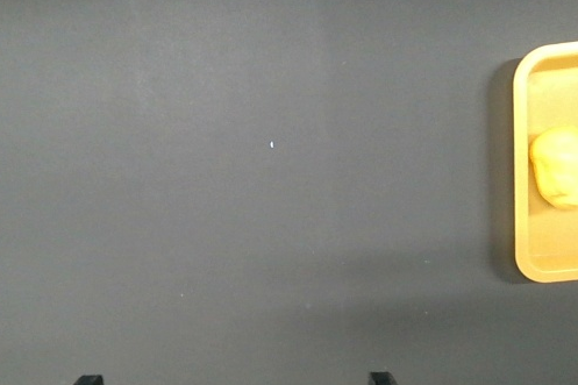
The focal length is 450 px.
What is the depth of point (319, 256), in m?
0.550
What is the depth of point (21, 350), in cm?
58.9
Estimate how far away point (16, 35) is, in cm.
51.7
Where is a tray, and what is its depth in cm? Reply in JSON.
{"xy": [525, 189], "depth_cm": 50.2}
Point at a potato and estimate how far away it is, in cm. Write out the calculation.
Position in the image: (566, 166)
Edge pixels: (559, 127), (577, 206)
Apparent size = √((577 − 559)² + (206 − 127)²) = 81 px
Physical size ≈ 9.0 cm
Distance = focal length × physical size ÷ apparent size = 450 × 9.0 ÷ 81 = 50.0 cm
